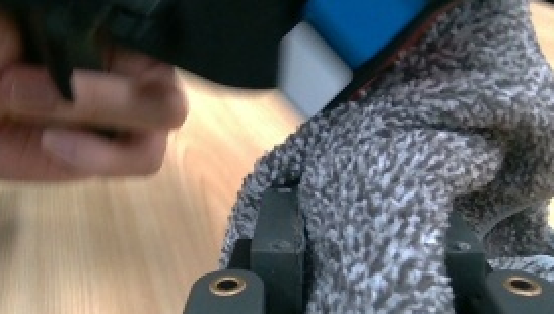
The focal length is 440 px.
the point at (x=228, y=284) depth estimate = 2.9 inches
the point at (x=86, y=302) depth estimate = 8.6 inches
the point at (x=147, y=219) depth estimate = 10.4 inches
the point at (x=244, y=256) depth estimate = 3.4 inches
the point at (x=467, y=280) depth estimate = 2.8 inches
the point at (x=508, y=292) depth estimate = 2.6 inches
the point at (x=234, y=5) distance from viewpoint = 2.9 inches
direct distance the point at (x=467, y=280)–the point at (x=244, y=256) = 1.6 inches
